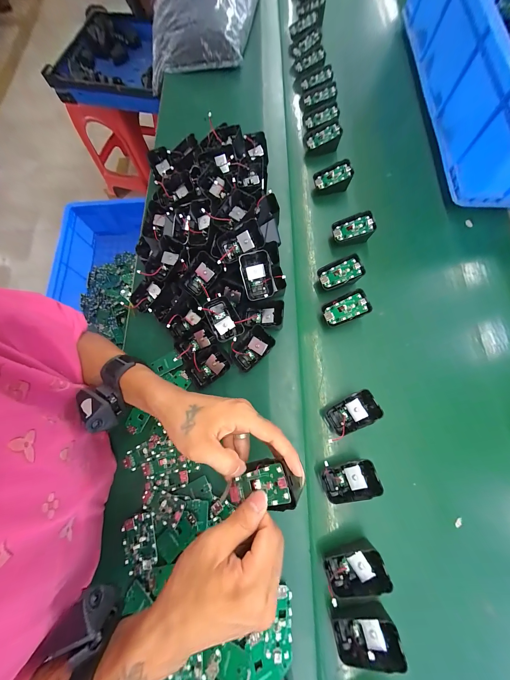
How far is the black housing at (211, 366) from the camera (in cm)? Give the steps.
Edge pixels: (189, 377), (225, 352)
Physical span ~ 6.7 cm
Span in pixels = sqrt((225 - 189)**2 + (377 - 352)**2) = 44 px
Focal length ~ 240 px
Distance = focal length * physical span / span in pixels = 240 * 6.7 / 44 = 36.5 cm
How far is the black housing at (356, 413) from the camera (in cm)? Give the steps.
Edge pixels: (328, 426), (376, 403)
Physical span ~ 7.6 cm
Span in pixels = sqrt((376 - 328)**2 + (426 - 403)**2) = 53 px
Distance = focal length * physical span / span in pixels = 240 * 7.6 / 53 = 34.4 cm
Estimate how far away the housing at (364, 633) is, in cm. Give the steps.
Edge pixels: (331, 604), (405, 672)
Physical span ~ 11.5 cm
Span in pixels = sqrt((405 - 331)**2 + (672 - 604)**2) = 100 px
Distance = focal length * physical span / span in pixels = 240 * 11.5 / 100 = 27.6 cm
